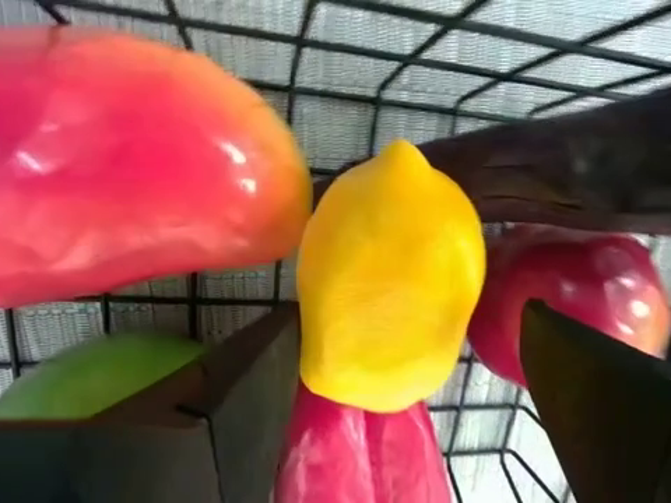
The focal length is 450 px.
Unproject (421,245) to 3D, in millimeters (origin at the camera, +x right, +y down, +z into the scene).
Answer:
(19, -1, 97)

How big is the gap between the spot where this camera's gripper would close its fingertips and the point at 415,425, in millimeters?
48

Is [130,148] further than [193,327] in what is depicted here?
No

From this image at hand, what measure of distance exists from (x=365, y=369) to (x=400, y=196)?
41mm

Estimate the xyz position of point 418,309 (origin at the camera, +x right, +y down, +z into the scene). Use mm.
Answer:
(19, 13, 101)

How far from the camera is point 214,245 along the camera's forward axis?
4.23 inches

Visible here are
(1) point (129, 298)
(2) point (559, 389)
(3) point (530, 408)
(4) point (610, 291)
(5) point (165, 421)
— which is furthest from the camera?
(3) point (530, 408)

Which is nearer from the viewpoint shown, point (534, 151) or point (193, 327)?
point (534, 151)

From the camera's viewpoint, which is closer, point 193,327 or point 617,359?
point 617,359

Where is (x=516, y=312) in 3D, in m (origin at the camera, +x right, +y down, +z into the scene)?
(0.052, 0.018, 0.127)

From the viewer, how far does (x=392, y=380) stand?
107 millimetres

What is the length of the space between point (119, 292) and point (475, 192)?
4.75 inches

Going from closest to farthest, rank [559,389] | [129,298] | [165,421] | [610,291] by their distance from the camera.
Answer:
[165,421], [559,389], [610,291], [129,298]

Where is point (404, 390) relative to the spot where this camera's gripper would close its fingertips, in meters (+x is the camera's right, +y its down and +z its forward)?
(-0.004, 0.015, 0.000)

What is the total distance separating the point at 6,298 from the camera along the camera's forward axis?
4.03 inches

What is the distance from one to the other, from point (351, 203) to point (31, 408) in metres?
0.091

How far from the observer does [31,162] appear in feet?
0.296

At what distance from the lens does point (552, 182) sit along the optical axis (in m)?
0.103

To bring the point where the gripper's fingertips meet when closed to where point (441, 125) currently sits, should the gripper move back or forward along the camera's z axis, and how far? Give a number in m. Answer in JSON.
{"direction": "forward", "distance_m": 0.049}

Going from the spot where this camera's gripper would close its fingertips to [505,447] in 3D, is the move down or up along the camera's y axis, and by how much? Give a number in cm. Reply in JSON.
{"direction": "down", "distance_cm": 7.6}

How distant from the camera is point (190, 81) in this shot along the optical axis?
0.331 feet

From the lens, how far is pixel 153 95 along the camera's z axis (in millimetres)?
97

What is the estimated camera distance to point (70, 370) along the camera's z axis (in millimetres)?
122

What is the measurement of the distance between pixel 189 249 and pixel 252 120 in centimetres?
3.3

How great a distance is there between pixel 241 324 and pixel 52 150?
0.300 ft

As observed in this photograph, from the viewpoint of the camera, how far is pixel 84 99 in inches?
3.66
